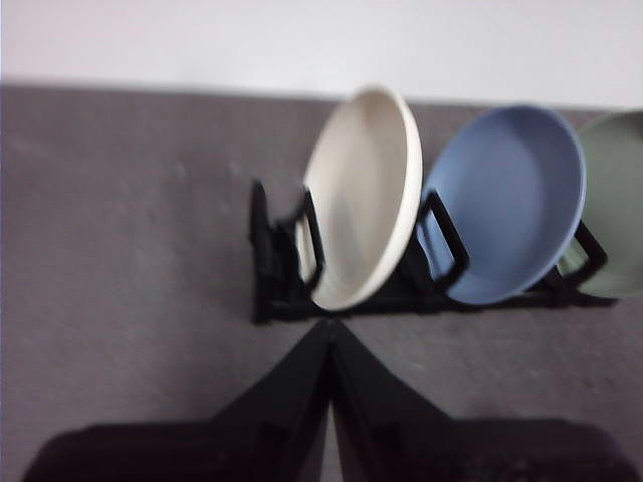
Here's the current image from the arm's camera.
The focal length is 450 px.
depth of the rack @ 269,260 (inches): 17
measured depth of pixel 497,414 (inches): 16
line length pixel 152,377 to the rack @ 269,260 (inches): 5
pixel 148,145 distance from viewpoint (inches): 23
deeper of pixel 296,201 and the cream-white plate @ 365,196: pixel 296,201
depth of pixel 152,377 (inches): 15
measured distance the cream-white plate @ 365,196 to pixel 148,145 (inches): 12
